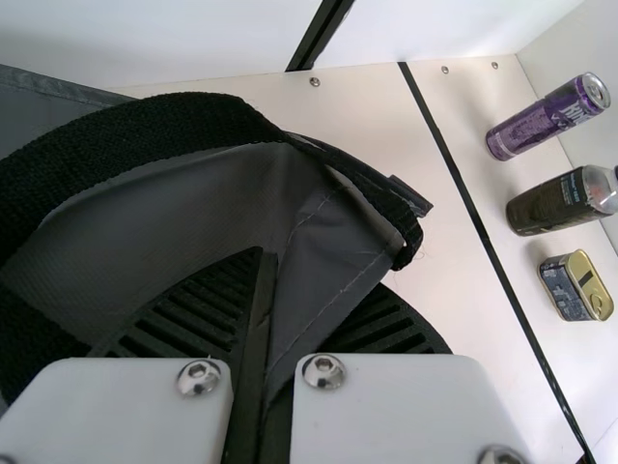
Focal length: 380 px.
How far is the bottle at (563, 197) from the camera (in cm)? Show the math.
True size ≈ 6.7 cm
Edge pixels: (558, 176), (571, 225)
Apparent size = sqrt((571 - 558)^2 + (225 - 176)^2) = 51 px
Distance = focal length * true size / apparent size = 380 * 6.7 / 51 = 49.9 cm
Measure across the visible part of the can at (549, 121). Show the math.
True size ≈ 5.3 cm
Edge pixels: (539, 101), (556, 135)
Apparent size = sqrt((556 - 539)^2 + (135 - 101)^2) = 38 px
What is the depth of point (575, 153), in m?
0.679
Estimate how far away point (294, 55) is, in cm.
45.3
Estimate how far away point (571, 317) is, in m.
0.545
